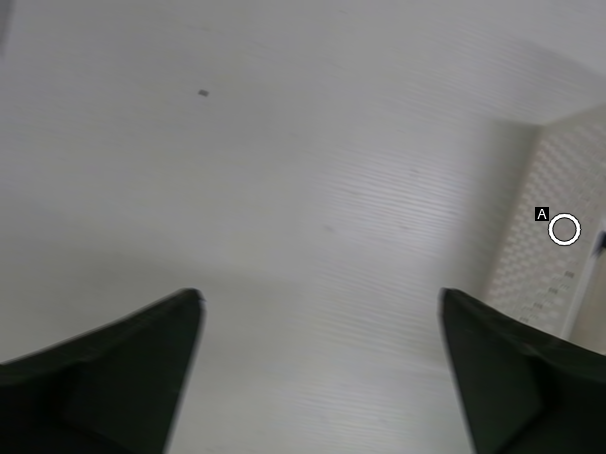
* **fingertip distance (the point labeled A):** 20.5cm
